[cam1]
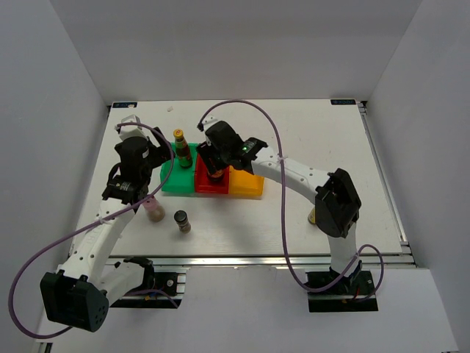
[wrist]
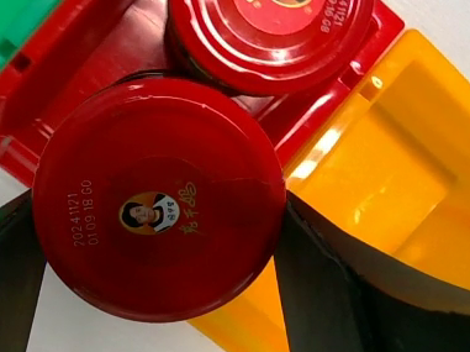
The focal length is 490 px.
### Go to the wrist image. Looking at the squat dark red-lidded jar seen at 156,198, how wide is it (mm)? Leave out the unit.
64

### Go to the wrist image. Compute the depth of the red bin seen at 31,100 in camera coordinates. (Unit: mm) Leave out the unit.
235

